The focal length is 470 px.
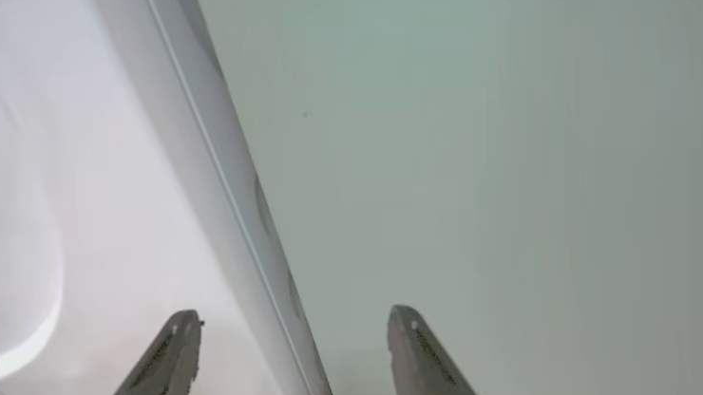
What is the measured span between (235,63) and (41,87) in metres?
0.09

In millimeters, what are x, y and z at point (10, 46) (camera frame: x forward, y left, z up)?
(190, 148, 67)

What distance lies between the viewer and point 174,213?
244mm

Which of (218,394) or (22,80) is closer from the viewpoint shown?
(22,80)

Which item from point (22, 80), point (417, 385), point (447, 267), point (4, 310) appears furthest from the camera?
point (4, 310)

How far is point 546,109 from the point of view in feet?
0.73

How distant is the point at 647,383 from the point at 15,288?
0.47m

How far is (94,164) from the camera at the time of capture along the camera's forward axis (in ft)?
0.74

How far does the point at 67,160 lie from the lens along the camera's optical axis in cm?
22.4

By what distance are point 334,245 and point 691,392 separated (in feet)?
0.97

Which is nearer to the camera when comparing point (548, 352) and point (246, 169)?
point (246, 169)

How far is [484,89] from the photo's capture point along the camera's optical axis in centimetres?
21.7

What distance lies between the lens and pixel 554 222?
0.26m

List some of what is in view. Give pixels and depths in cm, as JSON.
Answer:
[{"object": "pale green cabinet", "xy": [537, 142], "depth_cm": 23.2}, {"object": "washing machine", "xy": [82, 191], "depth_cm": 23.4}]

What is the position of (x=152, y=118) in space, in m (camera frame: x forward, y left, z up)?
(0.215, 0.094, 0.038)

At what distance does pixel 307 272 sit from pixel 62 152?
149mm

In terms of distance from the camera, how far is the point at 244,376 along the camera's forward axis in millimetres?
332

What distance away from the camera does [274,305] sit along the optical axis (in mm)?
313
